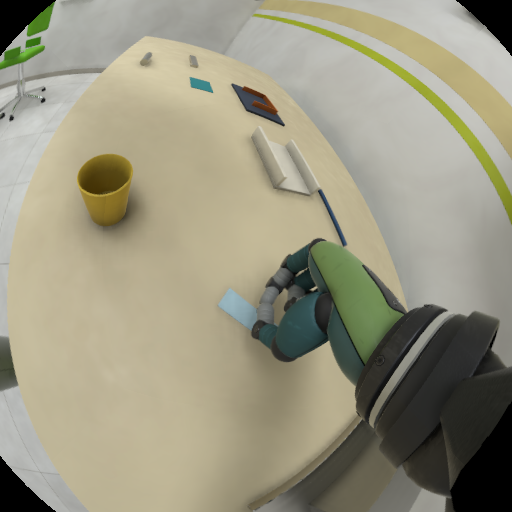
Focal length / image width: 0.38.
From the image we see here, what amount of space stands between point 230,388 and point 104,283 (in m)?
0.15

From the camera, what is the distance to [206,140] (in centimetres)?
28.5

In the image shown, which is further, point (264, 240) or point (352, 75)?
point (352, 75)

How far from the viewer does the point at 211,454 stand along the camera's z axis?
0.380 ft

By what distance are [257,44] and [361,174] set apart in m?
1.93

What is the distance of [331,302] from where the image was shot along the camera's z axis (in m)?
0.09

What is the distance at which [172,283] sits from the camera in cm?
17.5

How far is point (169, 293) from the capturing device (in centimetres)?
16.9

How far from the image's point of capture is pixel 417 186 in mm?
550

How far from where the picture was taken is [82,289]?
12.3 cm

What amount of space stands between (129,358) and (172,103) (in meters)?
0.43

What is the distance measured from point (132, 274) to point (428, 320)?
206 millimetres

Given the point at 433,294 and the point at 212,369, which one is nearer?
the point at 212,369

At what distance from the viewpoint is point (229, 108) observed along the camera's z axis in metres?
0.38

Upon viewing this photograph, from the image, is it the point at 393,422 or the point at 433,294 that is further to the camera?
the point at 433,294

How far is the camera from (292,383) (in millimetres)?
197

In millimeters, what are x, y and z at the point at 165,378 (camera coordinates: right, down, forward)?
(-79, 107, 135)

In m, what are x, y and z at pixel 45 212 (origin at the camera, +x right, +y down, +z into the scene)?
(-0.219, -0.045, 0.114)

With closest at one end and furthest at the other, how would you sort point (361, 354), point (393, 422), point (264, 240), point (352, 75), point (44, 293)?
point (393, 422), point (361, 354), point (44, 293), point (264, 240), point (352, 75)

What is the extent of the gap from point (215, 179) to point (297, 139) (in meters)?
0.39

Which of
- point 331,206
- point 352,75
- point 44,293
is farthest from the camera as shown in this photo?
point 352,75

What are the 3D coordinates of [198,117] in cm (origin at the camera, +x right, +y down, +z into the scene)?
(-11.2, -26.9, 30.3)

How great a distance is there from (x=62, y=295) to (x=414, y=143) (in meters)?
1.03
